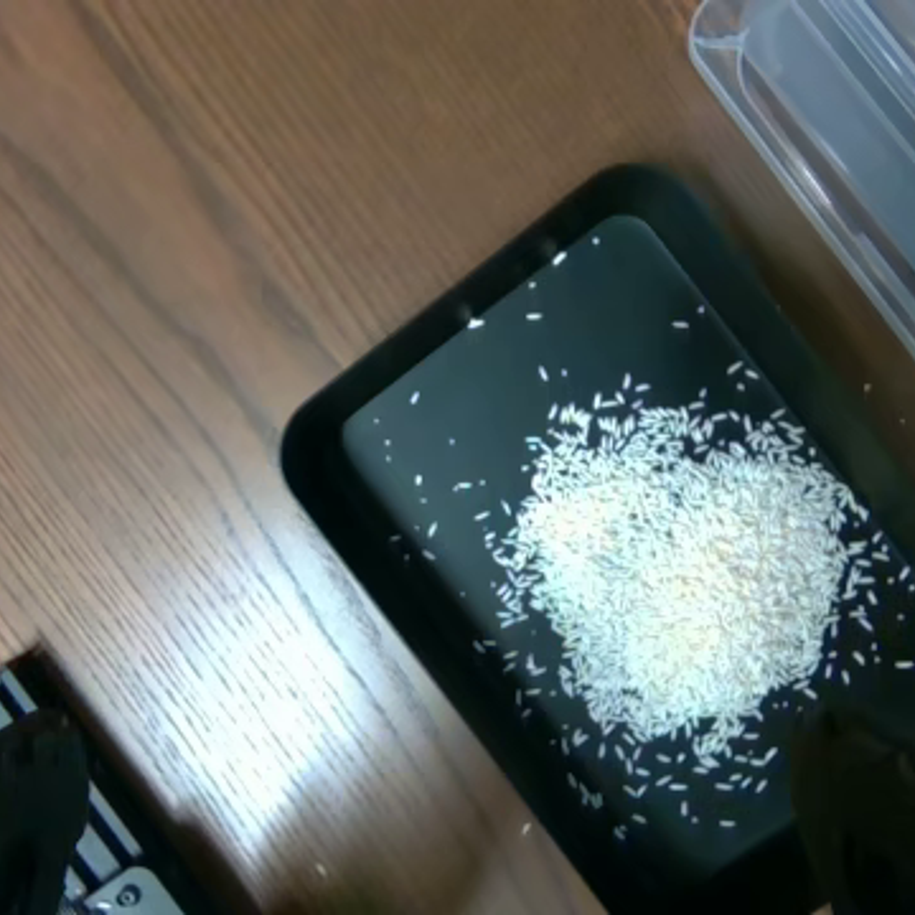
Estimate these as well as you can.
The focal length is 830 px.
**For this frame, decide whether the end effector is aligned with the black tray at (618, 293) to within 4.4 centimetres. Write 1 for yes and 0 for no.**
0

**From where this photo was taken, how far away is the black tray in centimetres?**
34.2 centimetres.

